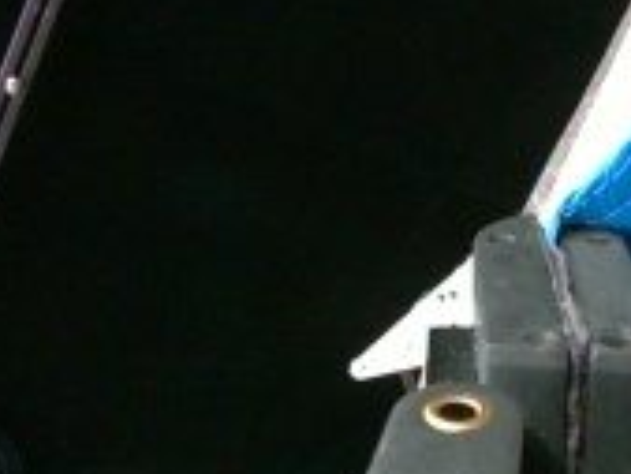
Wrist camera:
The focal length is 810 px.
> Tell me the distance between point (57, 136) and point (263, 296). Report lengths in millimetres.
roughly 407 millimetres
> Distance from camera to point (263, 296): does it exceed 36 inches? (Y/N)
Y.
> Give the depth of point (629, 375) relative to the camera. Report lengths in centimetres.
Its depth is about 7.7 centimetres.
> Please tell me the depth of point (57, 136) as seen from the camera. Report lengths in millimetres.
I'd estimate 1237 millimetres.
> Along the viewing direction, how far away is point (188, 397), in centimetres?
It's roughly 147.0 centimetres from the lens.
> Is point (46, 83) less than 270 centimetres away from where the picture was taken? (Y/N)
Y.
